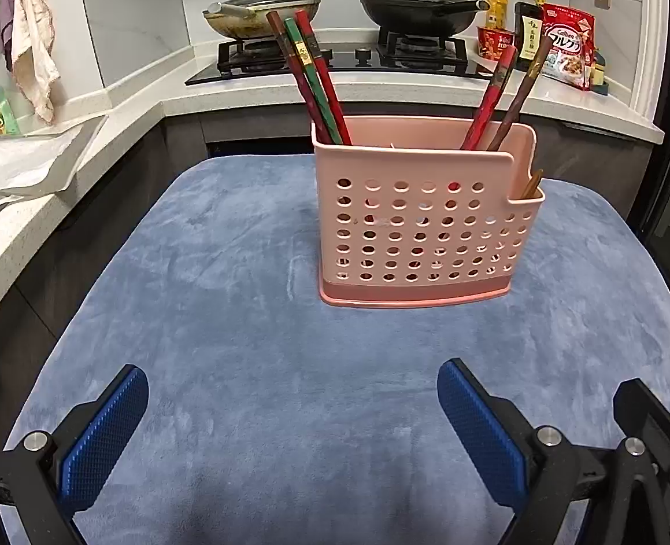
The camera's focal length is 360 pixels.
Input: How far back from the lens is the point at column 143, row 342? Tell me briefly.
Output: The depth is 27.4 cm.
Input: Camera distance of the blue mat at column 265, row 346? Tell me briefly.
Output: Close to 27.8 cm.
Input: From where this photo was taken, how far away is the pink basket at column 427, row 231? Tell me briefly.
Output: Close to 25.6 cm.
